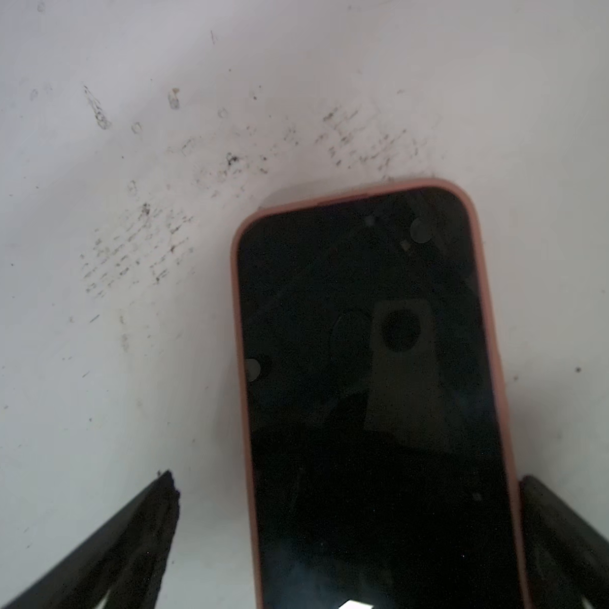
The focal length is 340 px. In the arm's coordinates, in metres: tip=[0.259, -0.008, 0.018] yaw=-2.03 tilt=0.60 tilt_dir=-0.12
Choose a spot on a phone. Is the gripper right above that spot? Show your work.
Phone: at (384, 487)
Where the gripper would land: (341, 493)
Error right in the image ≈ 0.013 m
Error up in the image ≈ 0.002 m
Image right, in the arm's axes = (cos(yaw), sin(yaw)) = (cos(-2.03), sin(-2.03)) = (-0.443, -0.896)
Image up, in the arm's axes = (-sin(yaw), cos(yaw)) = (0.896, -0.443)
Move = error right · image right + error up · image up = 0.013 · (-0.443, -0.896) + 0.002 · (0.896, -0.443) = (-0.004, -0.013) m
Goal = tip + move = (0.259, -0.008) + (-0.004, -0.013) = (0.255, -0.021) m
Length of the move = √((-0.004)² + (-0.013)²) = 0.014 m
Lined up (within 0.02 m)? 0.014 < 0.02, so yes
